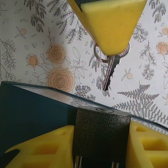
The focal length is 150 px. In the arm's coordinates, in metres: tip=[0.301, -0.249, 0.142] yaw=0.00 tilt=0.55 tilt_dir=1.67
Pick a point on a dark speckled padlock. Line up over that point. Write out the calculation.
Dark speckled padlock: at (102, 135)
Going straight down, the gripper lands at: (99, 131)
Offset right in the picture ~ 0.003 m
Offset up in the picture ~ 0.001 m
Picture right, in the arm's axes = (cos(yaw), sin(yaw)) = (cos(0.00), sin(0.00)) = (1.000, 0.000)
Picture up, in the arm's axes = (-sin(yaw), cos(yaw)) = (0.000, 1.000)
Move = offset right * picture right + offset up * picture up = 0.003 * (1.000, 0.000) + 0.001 * (0.000, 1.000) = (0.003, 0.001) m
Goal = tip + move = (0.301, -0.249) + (0.003, 0.001) = (0.304, -0.248) m
Distance to move = sqrt(0.003**2 + 0.001**2) = 0.003 m
Already lined up (within 0.02 m)? 0.003 < 0.02, so yes
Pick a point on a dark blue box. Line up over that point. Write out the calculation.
Dark blue box: at (23, 115)
Going straight down, the gripper lands at: (99, 131)
Offset right in the picture ~ -0.051 m
Offset up in the picture ~ 0.010 m
Picture right, in the arm's axes = (cos(yaw), sin(yaw)) = (cos(0.00), sin(0.00)) = (1.000, 0.000)
Picture up, in the arm's axes = (-sin(yaw), cos(yaw)) = (0.000, 1.000)
Move = offset right * picture right + offset up * picture up = -0.051 * (1.000, 0.000) + 0.010 * (0.000, 1.000) = (-0.051, 0.010) m
Goal = tip + move = (0.301, -0.249) + (-0.051, 0.010) = (0.250, -0.239) m
Distance to move = sqrt((-0.051)**2 + 0.010**2) = 0.052 m
Already lined up (within 0.02 m)? 0.052 >= 0.02, so no
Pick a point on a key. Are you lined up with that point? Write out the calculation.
Key: at (108, 72)
Going straight down, the gripper lands at: (99, 131)
Offset right in the picture ~ 0.007 m
Offset up in the picture ~ 0.039 m
Picture right, in the arm's axes = (cos(yaw), sin(yaw)) = (cos(0.00), sin(0.00)) = (1.000, 0.000)
Picture up, in the arm's axes = (-sin(yaw), cos(yaw)) = (0.000, 1.000)
Move = offset right * picture right + offset up * picture up = 0.007 * (1.000, 0.000) + 0.039 * (0.000, 1.000) = (0.007, 0.039) m
Goal = tip + move = (0.301, -0.249) + (0.007, 0.039) = (0.308, -0.210) m
Distance to move = sqrt(0.007**2 + 0.039**2) = 0.040 m
Lined up (within 0.02 m)? 0.040 >= 0.02, so no
